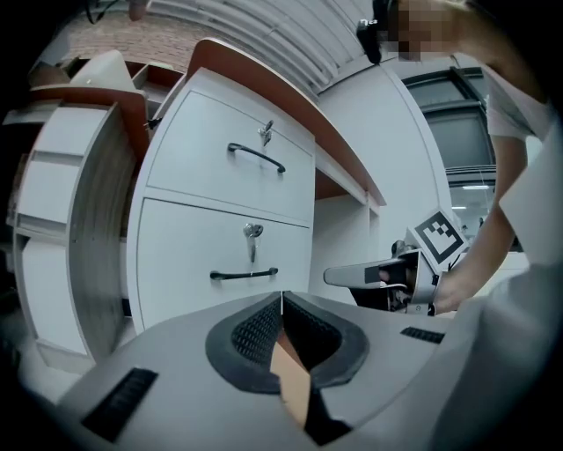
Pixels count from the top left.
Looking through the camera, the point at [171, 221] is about 5.4 inches away.
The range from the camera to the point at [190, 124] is 5.7 inches.
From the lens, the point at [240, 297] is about 7.6 inches away.
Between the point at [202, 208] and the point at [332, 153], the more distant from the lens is the point at [332, 153].
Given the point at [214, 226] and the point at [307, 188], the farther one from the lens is the point at [307, 188].
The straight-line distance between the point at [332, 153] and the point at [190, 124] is 16.5 inches.
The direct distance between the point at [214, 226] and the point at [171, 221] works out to 2.2 inches.
